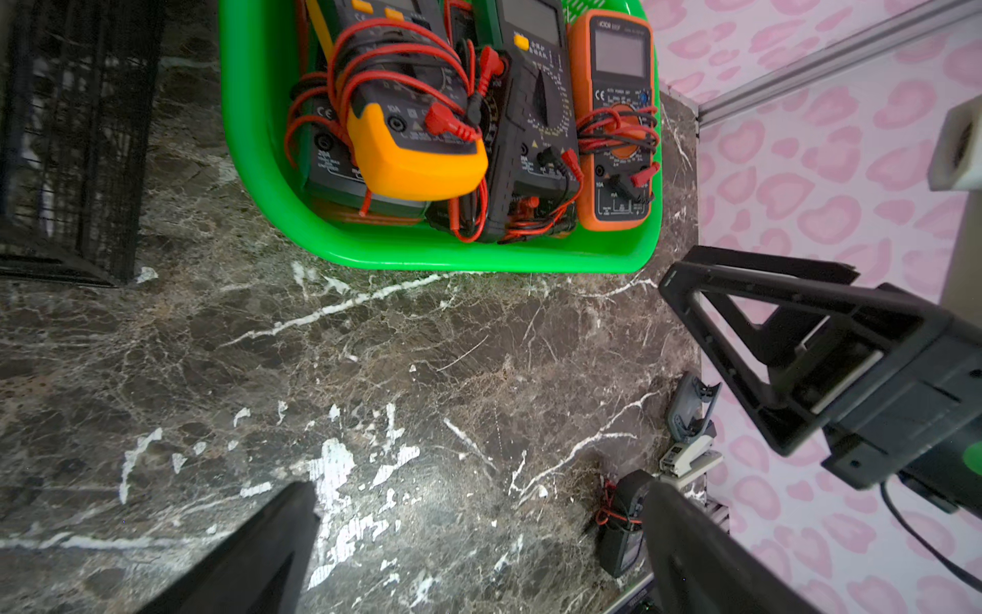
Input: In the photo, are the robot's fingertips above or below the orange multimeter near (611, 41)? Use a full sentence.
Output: In the photo, the robot's fingertips are below the orange multimeter near (611, 41).
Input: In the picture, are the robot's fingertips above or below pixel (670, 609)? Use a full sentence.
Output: In the picture, the robot's fingertips are above pixel (670, 609).
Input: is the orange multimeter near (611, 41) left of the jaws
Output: no
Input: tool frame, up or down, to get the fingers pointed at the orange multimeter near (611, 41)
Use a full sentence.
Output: For pointing at the orange multimeter near (611, 41), the required vertical shift in gripper coordinates is up.
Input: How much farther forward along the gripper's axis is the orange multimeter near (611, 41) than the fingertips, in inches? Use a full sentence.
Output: Along the gripper's pointing direction, the orange multimeter near (611, 41) lies ahead of the fingertips by 11.9 in.
